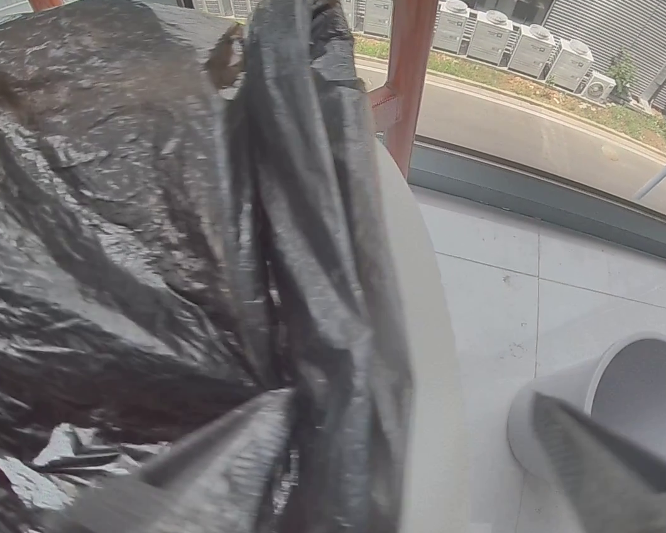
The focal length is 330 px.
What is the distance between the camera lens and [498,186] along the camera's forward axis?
1.900 ft

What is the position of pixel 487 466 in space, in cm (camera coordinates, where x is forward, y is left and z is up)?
(43.9, -23.0, -32.7)

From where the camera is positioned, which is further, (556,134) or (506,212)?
(506,212)

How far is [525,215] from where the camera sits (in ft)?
1.889

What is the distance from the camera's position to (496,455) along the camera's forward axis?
443 millimetres

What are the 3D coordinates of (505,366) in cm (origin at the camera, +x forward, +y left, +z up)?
(49.7, -28.7, -17.8)

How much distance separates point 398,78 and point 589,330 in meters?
0.596

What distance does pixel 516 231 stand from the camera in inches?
23.39

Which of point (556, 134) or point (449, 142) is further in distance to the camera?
point (449, 142)

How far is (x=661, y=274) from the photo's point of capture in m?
0.525

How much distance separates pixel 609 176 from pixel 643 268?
244 mm

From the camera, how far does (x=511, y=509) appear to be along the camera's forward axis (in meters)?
0.406

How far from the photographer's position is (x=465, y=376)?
0.499 metres

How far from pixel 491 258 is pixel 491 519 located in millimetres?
462

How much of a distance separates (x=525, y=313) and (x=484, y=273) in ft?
0.355

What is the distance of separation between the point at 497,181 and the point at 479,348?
33.2cm

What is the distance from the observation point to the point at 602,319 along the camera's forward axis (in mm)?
506

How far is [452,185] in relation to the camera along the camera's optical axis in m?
0.590

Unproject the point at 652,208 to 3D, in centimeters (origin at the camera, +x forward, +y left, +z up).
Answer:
(51.5, -72.4, 12.0)

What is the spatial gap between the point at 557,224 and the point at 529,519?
556 mm

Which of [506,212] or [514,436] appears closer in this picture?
[514,436]
